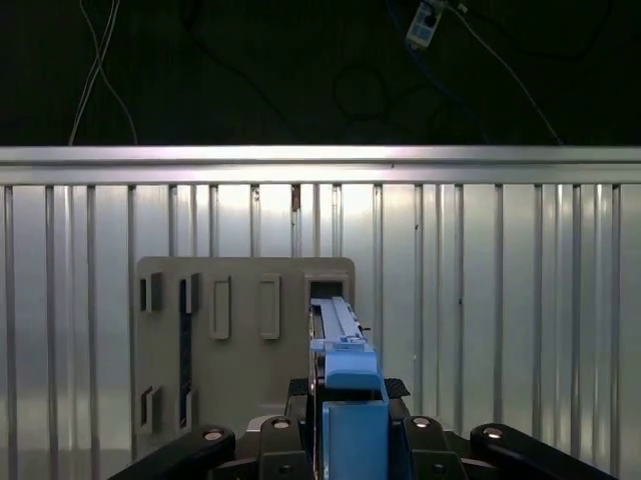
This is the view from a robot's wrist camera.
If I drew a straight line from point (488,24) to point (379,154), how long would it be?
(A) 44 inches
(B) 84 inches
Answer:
(A)
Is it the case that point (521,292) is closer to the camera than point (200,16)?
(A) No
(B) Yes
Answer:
(B)
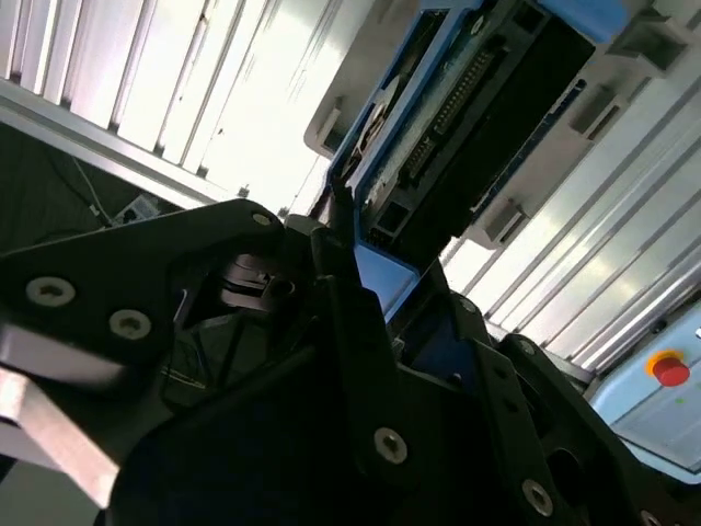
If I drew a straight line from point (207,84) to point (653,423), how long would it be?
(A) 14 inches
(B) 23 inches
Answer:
(B)
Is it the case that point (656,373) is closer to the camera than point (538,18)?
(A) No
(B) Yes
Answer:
(A)
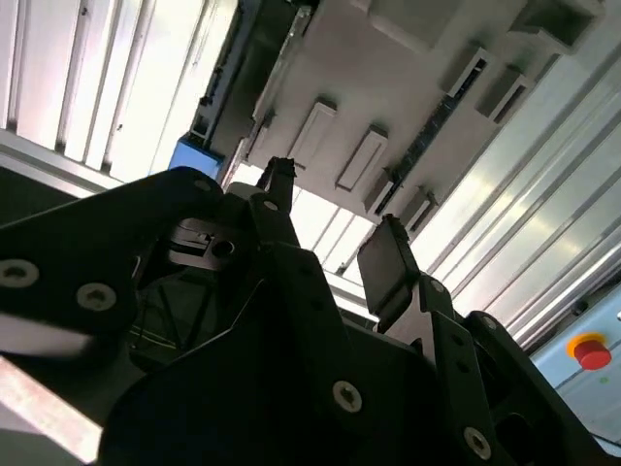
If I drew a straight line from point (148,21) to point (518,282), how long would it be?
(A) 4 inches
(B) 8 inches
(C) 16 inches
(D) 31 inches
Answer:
(C)
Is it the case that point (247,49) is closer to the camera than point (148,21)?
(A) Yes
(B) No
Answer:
(A)
